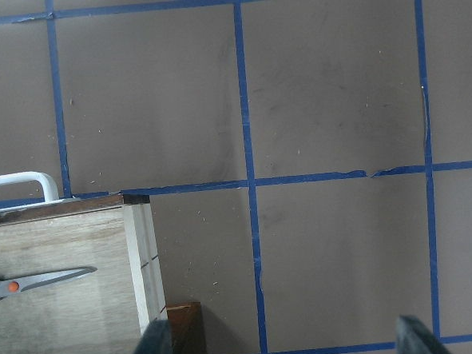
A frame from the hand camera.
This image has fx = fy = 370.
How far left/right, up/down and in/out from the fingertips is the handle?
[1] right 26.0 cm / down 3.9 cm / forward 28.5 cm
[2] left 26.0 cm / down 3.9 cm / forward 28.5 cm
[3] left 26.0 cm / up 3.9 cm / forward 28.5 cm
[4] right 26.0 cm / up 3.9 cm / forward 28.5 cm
[3] left 26.0 cm / up 3.9 cm / forward 28.5 cm
